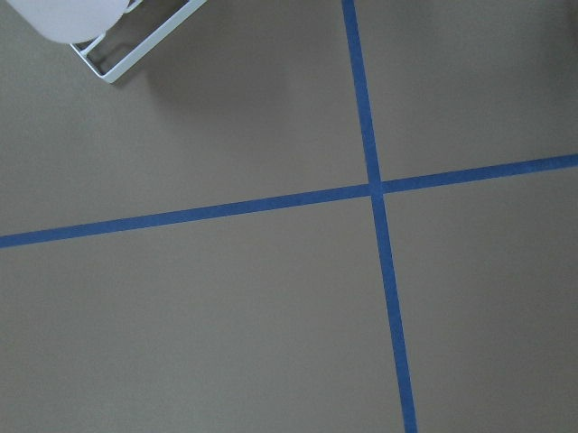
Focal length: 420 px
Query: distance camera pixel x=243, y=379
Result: Approximately 34.0 cm
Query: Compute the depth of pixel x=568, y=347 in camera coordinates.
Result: Approximately 32.6 cm
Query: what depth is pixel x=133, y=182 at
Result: Approximately 34.5 cm
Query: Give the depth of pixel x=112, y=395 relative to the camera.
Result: Approximately 34.6 cm
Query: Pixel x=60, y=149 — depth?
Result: Approximately 34.9 cm
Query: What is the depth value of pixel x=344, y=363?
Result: Approximately 33.6 cm
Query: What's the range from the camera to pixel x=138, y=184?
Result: Approximately 34.5 cm
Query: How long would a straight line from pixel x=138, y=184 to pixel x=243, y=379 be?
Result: Approximately 18.0 cm
